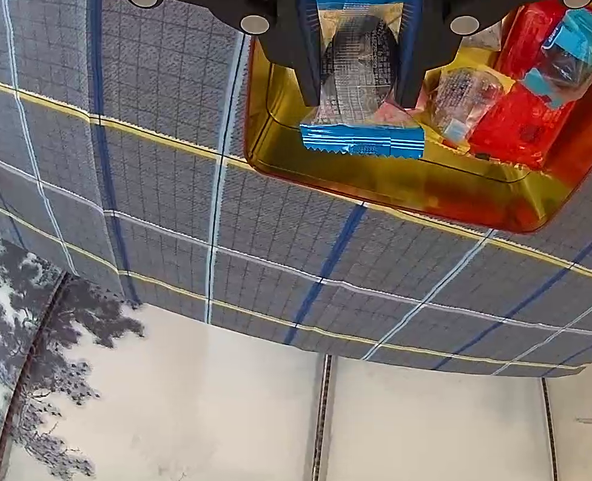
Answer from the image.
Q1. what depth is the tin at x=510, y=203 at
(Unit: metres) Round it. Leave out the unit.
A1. 0.20

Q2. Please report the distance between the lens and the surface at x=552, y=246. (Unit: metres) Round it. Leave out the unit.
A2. 0.26

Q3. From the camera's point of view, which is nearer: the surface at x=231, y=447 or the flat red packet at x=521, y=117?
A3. flat red packet at x=521, y=117

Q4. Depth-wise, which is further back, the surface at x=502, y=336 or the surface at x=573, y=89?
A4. surface at x=502, y=336

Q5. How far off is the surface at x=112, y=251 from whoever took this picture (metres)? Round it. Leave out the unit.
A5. 0.39

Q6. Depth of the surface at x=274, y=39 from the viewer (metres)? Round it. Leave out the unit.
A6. 0.08

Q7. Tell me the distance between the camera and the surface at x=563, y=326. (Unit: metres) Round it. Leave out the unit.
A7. 0.36

